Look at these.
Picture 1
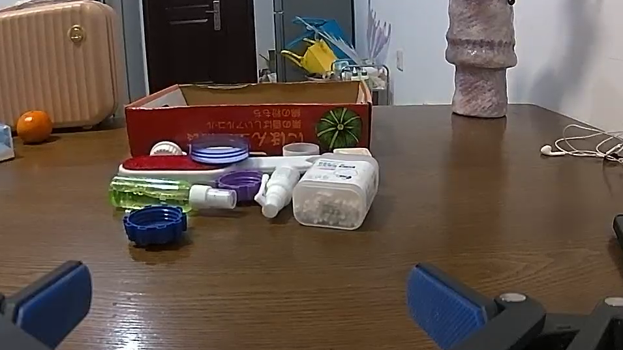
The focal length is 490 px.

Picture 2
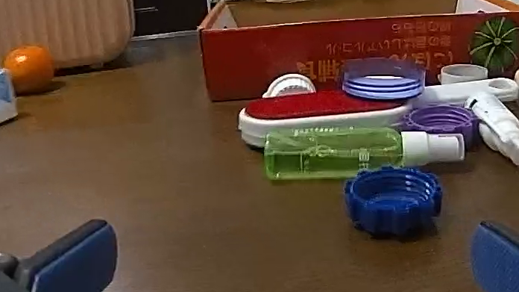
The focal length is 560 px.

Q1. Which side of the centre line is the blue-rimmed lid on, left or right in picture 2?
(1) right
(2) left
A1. 1

